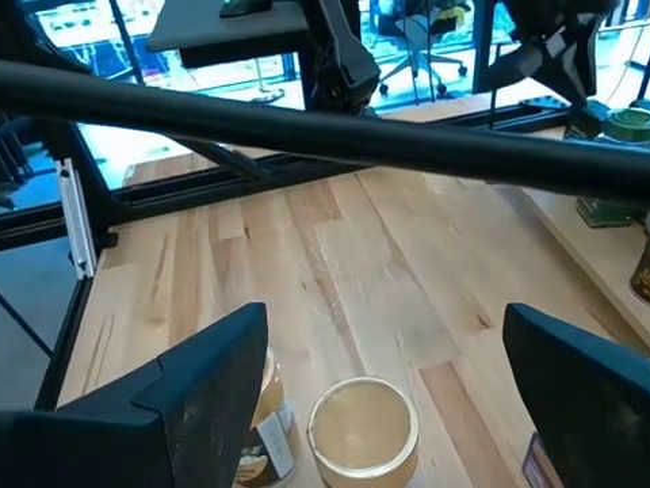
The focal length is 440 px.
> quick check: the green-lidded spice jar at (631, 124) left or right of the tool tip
right
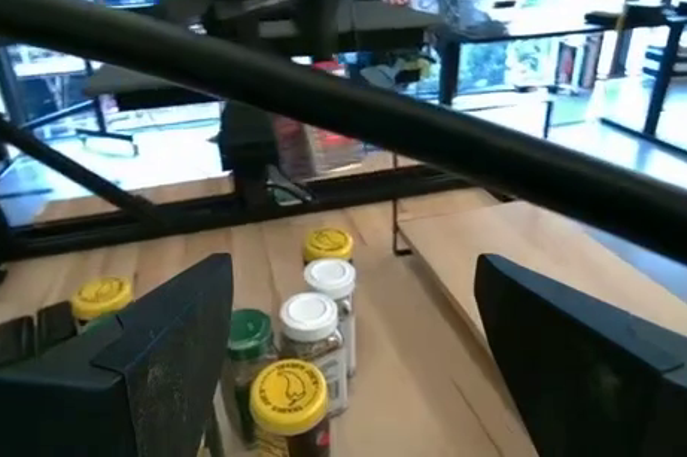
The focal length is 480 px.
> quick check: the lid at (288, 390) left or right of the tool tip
left
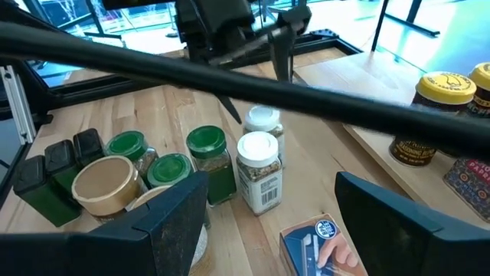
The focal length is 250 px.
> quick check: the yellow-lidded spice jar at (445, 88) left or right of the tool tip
right
